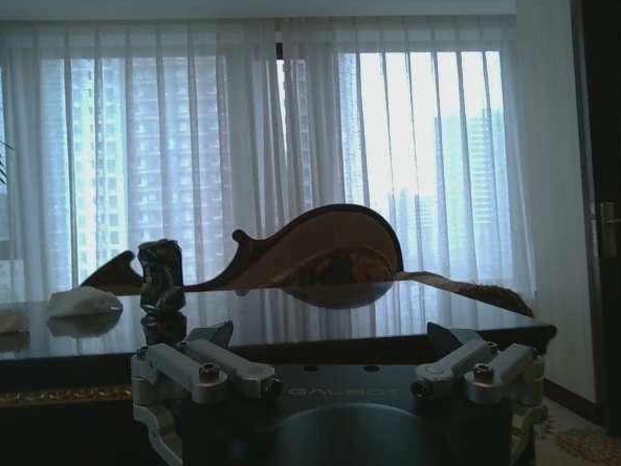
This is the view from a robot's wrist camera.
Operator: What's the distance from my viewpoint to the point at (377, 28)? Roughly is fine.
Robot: From the lens, the point at (377, 28) is about 2.7m away.
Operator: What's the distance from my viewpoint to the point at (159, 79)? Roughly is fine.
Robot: From the lens, the point at (159, 79) is about 2.6m away.
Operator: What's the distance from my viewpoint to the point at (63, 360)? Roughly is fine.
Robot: From the lens, the point at (63, 360) is about 0.3m away.
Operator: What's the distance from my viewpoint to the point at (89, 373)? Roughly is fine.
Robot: From the lens, the point at (89, 373) is about 0.3m away.
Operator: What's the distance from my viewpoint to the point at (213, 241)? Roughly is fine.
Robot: From the lens, the point at (213, 241) is about 2.6m away.
